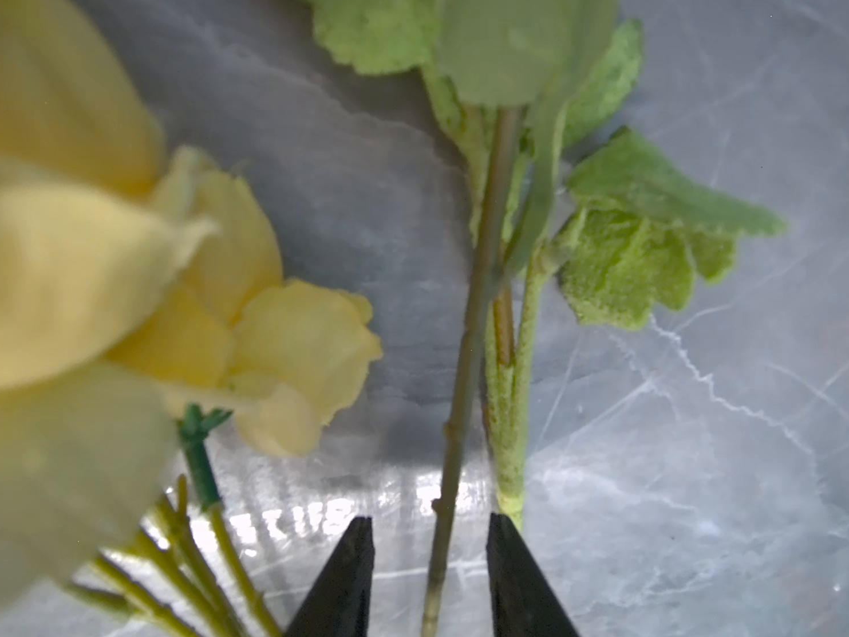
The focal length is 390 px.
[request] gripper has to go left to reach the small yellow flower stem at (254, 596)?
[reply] Yes
